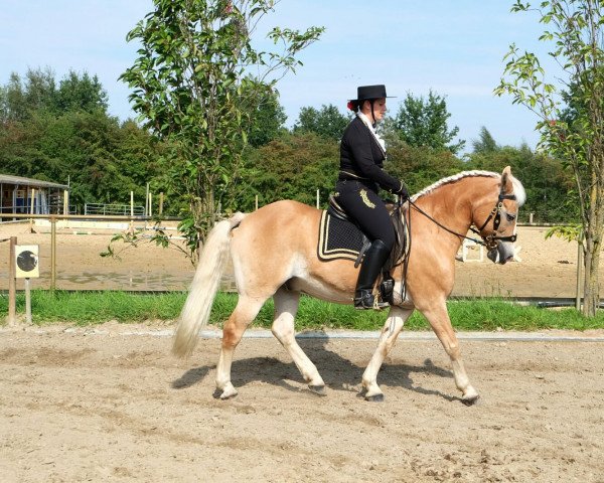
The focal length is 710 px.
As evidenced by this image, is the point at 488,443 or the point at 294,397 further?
the point at 294,397

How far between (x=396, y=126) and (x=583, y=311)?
157 feet

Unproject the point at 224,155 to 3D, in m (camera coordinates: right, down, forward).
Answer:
(-1.06, -1.19, 9.81)

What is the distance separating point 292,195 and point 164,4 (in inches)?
1372

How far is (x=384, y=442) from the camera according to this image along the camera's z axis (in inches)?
205

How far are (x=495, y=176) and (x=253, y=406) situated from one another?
3063 millimetres

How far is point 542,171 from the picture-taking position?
149 ft

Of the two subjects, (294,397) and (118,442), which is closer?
(118,442)

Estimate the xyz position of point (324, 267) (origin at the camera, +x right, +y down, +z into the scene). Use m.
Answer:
(0.21, 0.23, 6.50)

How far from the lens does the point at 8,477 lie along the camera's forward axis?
14.2 ft

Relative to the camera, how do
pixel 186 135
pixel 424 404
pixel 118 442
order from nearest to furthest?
pixel 118 442 → pixel 424 404 → pixel 186 135

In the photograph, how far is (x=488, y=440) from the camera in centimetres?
530

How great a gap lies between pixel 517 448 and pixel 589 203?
646cm

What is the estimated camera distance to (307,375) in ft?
21.8

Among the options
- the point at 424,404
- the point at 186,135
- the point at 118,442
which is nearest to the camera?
the point at 118,442

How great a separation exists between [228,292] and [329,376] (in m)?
4.69

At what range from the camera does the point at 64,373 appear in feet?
23.8

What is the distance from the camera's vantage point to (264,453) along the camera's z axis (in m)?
4.89

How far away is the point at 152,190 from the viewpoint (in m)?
8.90

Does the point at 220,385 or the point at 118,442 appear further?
the point at 220,385

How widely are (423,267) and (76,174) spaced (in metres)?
51.6

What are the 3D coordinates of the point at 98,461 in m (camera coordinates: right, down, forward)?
(-1.32, 1.43, 4.62)

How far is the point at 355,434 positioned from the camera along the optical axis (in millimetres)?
5398
